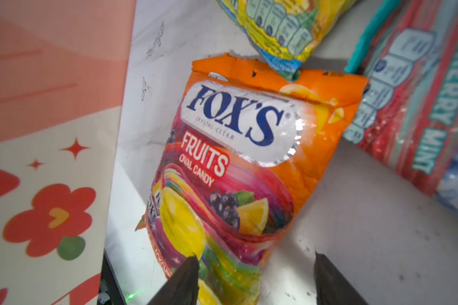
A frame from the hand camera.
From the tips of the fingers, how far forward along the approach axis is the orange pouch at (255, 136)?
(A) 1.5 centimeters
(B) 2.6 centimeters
(B) 2.6 centimeters
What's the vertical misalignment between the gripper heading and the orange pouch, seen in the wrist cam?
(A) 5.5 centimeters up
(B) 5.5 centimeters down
(A) 5.5 centimeters up
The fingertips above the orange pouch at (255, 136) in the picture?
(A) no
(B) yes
(A) no
